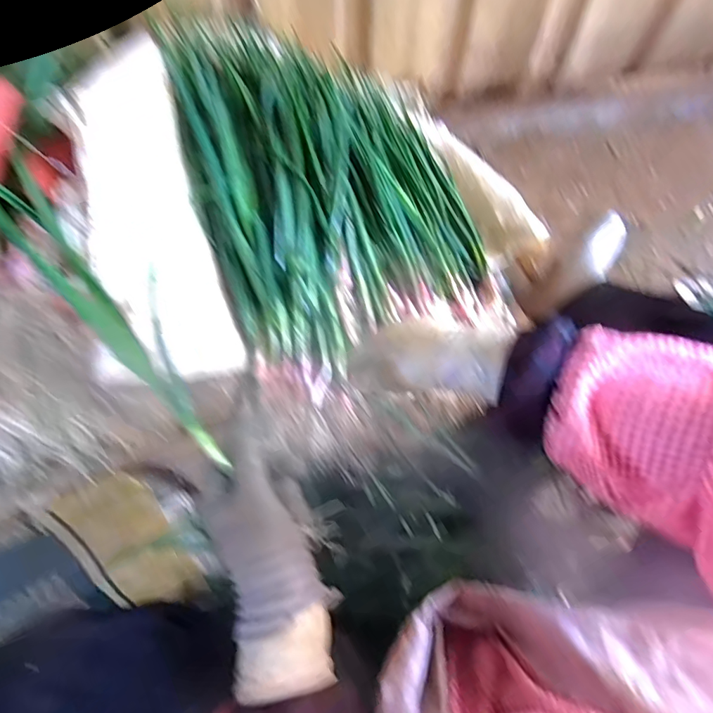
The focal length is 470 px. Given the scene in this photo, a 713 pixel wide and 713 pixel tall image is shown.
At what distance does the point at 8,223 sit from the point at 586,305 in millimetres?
691

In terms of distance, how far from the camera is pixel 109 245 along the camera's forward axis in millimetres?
409

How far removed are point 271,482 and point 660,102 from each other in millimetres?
1273

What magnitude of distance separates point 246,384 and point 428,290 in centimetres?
23.1

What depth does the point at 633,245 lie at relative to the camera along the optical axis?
0.926 meters

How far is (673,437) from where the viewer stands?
0.955ft

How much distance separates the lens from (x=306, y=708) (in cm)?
28.4

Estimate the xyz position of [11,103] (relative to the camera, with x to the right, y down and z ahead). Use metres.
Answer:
(-0.302, -0.222, 0.415)

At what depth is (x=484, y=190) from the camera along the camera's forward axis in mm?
760

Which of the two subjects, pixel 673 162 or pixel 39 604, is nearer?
pixel 39 604

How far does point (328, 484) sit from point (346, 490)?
0.022 metres

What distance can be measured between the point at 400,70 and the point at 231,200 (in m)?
0.639

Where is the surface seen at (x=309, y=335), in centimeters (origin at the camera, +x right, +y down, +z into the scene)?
(-5.2, -2.4, 52.1)

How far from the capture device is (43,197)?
0.400 m

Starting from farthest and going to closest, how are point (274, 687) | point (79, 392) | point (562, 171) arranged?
1. point (562, 171)
2. point (79, 392)
3. point (274, 687)

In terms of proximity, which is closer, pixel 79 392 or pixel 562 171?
pixel 79 392

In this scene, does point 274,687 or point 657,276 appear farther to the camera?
point 657,276

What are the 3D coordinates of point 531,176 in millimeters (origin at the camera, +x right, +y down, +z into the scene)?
(376, -388, 1019)

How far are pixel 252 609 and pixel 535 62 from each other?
3.775 feet

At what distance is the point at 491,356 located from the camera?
34.6cm

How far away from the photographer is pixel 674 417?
292 millimetres

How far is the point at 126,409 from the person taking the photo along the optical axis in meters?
0.451

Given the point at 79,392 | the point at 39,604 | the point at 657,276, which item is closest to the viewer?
the point at 79,392
